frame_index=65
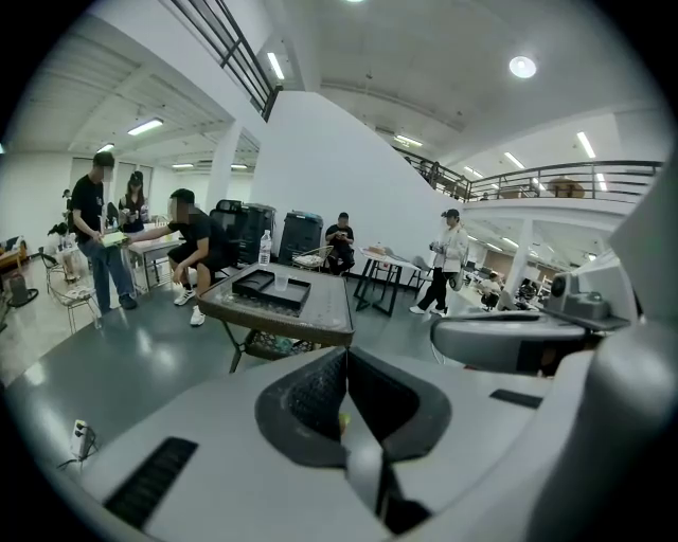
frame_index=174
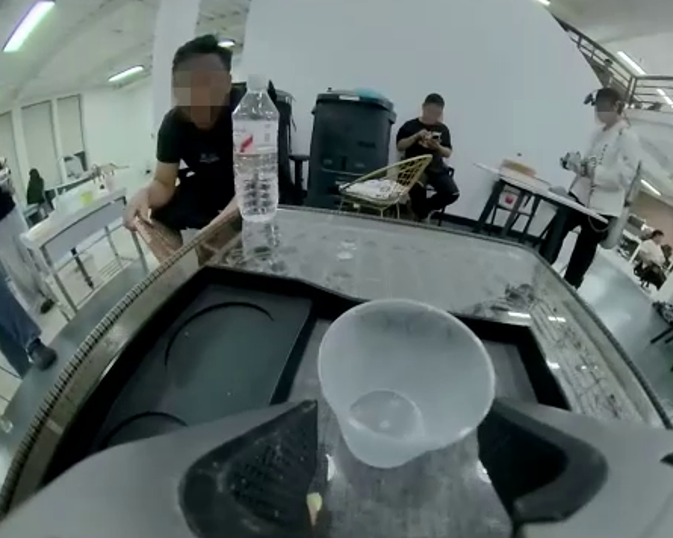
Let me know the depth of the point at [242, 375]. The point at [242, 375] lies at roughly 13 cm from the camera.
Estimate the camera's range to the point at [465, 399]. The point at [465, 399] lies at roughly 7 cm from the camera.
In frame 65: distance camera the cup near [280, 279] The camera sees the cup near [280, 279] at a depth of 68 cm.
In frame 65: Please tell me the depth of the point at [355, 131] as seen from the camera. The range from the camera to the point at [355, 131] is 251 cm.
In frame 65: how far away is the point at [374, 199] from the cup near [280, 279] The distance from the cup near [280, 279] to the point at [374, 199] is 278 cm.
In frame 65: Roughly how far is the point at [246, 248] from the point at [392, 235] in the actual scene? The point at [246, 248] and the point at [392, 235] are 267 cm apart.
